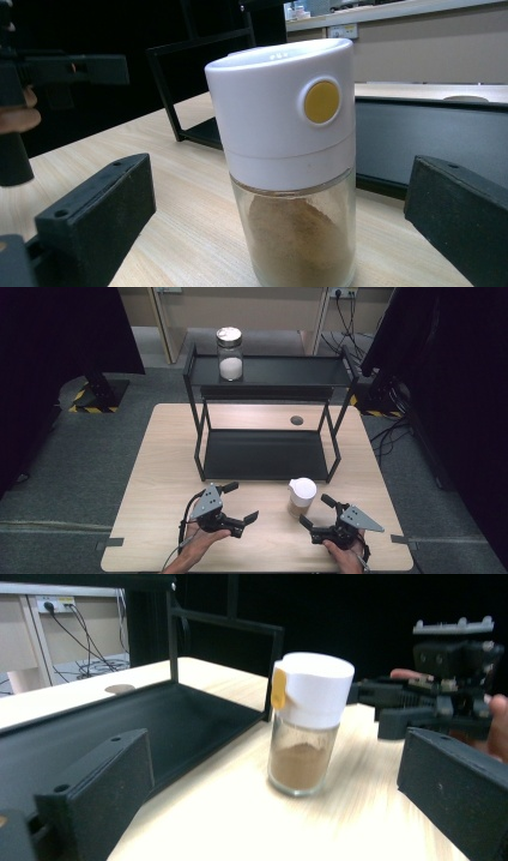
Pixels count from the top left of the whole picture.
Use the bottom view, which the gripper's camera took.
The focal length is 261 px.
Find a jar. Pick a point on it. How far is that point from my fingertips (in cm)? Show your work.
Where the fingertips would meet: at (276, 735), depth: about 11.4 cm
Jar: at (304, 729), depth: about 20.7 cm
Ahead = object depth - fingertip depth = 20.7 - 11.4 = 9.3 cm
Right of the fingertips: about 3.1 cm
Down from the fingertips: about 0.2 cm
Distance = sqrt(ahead^2 + right^2 + down^2) = sqrt(9.3^2 + 3.1^2 + 0.2^2) = 9.8 cm
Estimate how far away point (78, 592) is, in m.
1.397
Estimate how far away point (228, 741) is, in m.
0.307
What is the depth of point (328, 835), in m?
0.212
